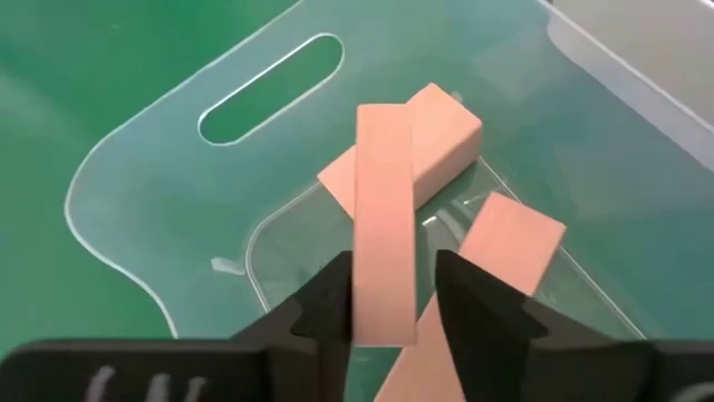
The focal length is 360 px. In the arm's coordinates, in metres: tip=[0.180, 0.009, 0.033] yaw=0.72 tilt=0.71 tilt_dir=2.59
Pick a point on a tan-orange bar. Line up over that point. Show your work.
Tan-orange bar: pixel (383, 212)
Where the gripper would land: (393, 264)
Gap right in the picture ≈ 0.001 m
Gap up in the picture ≈ 0.011 m
Picture right, in the arm's axes = (cos(yaw), sin(yaw)) = (cos(0.72), sin(0.72)) = (0.752, 0.659)
Picture up, in the arm's axes = (-sin(yaw), cos(yaw)) = (-0.659, 0.752)
Move = gap right · picture right + gap up · picture up = 0.001 · (0.752, 0.659) + 0.011 · (-0.659, 0.752) = (-0.006, 0.009) m
Target = tip + move = (0.180, 0.009) + (-0.006, 0.009) = (0.174, 0.018) m
Distance to move = √((-0.006)² + 0.009²) = 0.011 m
Lined up before moving (within 0.02 m)? 0.011 < 0.02, so yes
